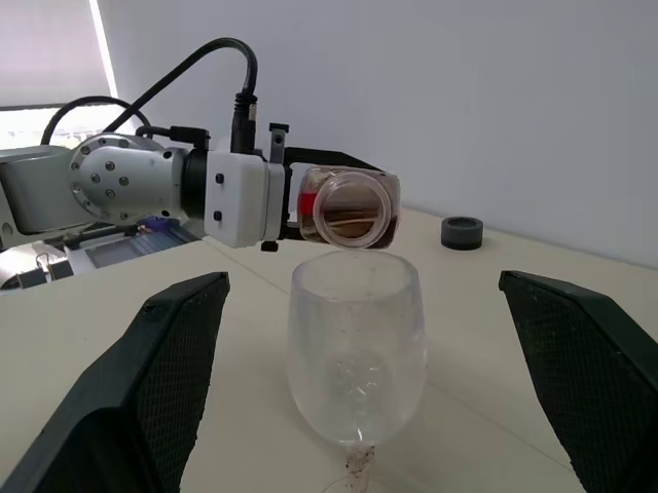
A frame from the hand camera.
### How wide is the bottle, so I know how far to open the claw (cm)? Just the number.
5.5

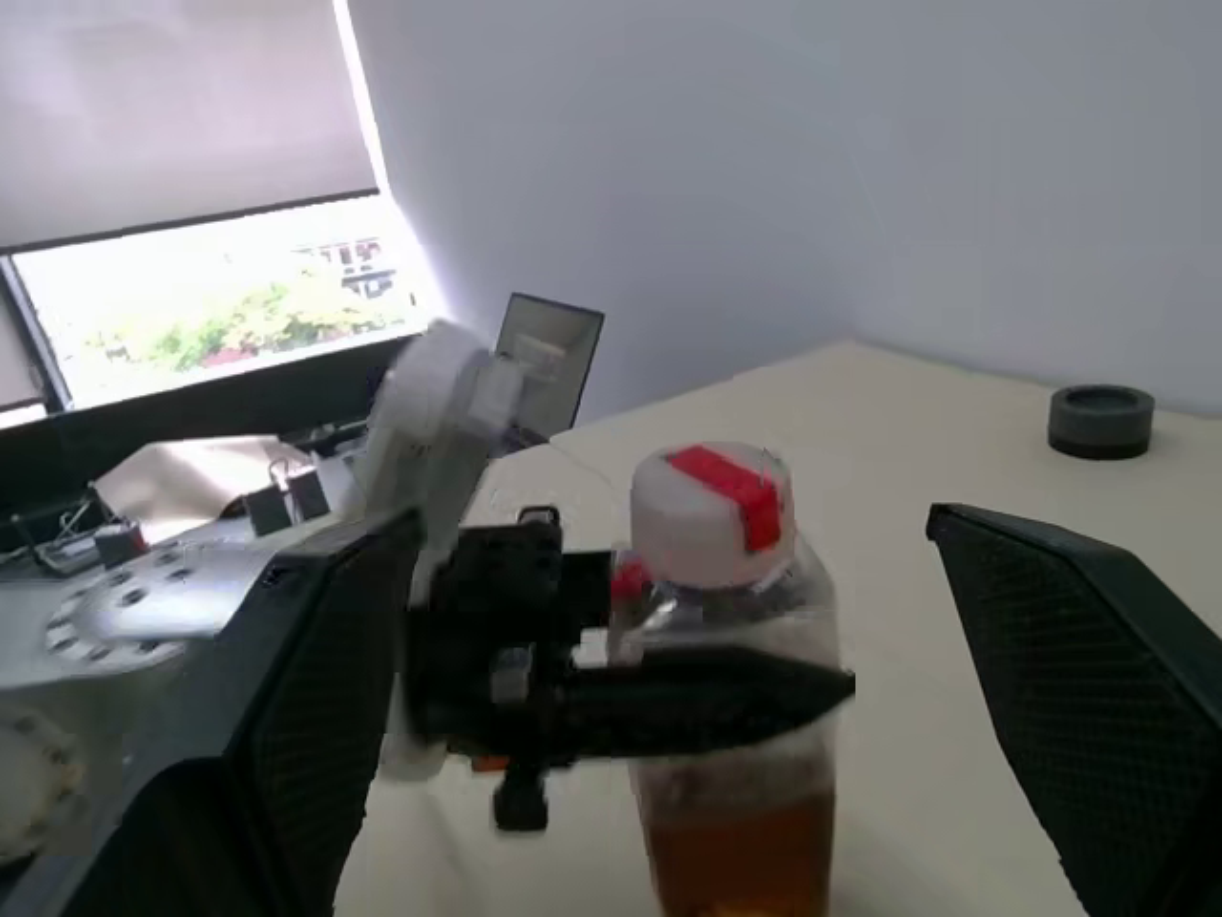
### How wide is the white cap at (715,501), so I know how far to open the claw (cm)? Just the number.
3.6

